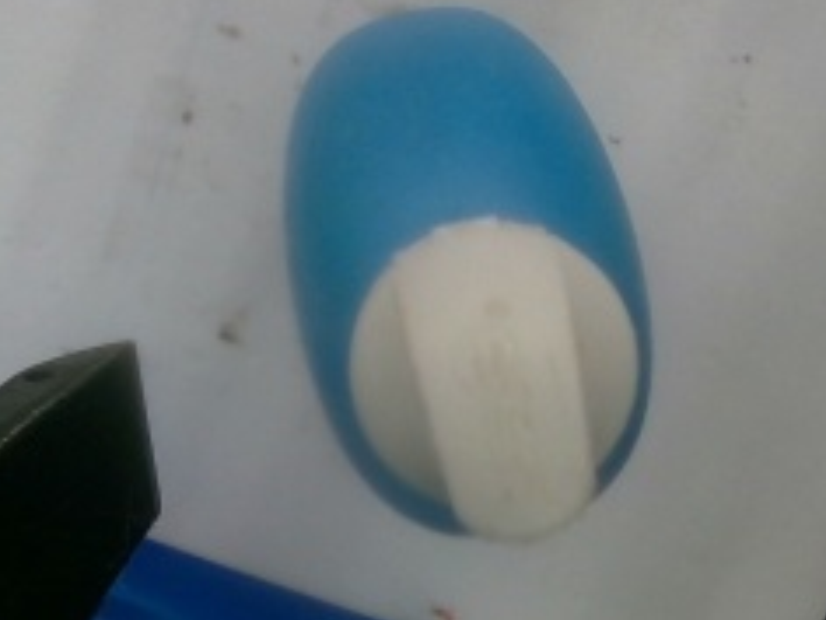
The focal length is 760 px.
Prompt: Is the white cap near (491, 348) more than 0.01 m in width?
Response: yes

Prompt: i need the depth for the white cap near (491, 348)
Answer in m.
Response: about 0.078 m

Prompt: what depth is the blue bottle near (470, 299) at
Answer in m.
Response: about 0.079 m

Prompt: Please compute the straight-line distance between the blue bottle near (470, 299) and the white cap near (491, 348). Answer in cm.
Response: about 0.6 cm

